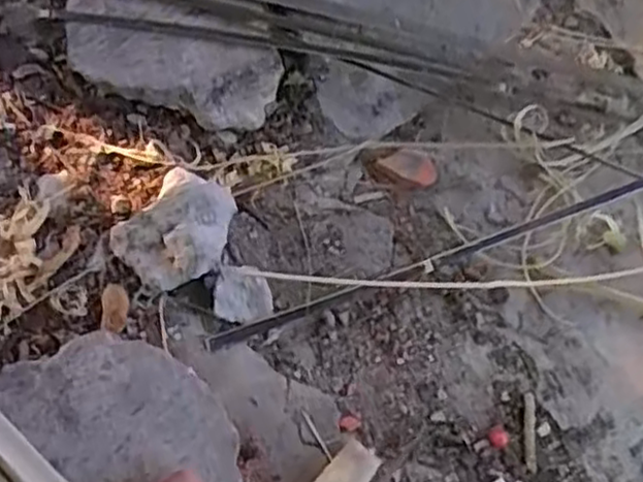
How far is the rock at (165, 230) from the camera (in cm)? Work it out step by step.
Endpoints: (137, 276), (227, 187)
Physical span ≈ 11.1 cm
Span in pixels = √((227 - 137)² + (276 - 187)²) = 127 px
Focal length ≈ 750 px
Depth = focal length × physical span / span in pixels = 750 × 11.1 / 127 = 65.6 cm
